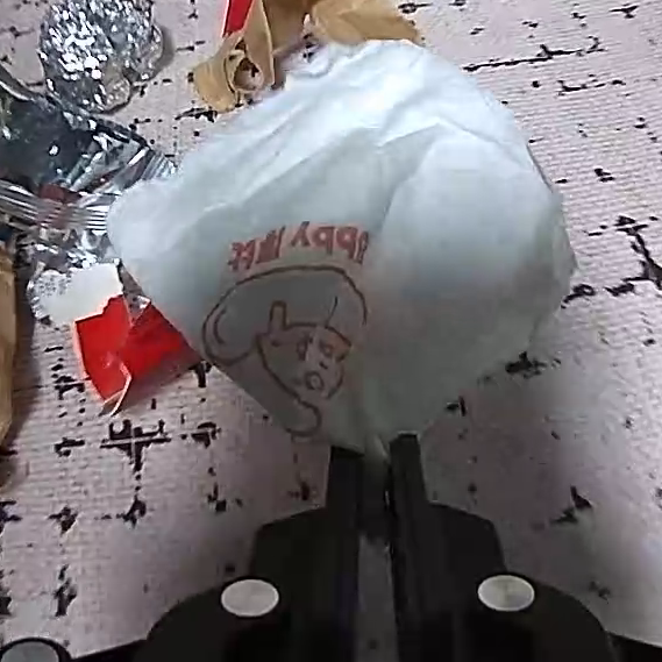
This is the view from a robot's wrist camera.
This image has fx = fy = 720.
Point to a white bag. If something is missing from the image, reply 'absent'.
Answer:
(365, 234)
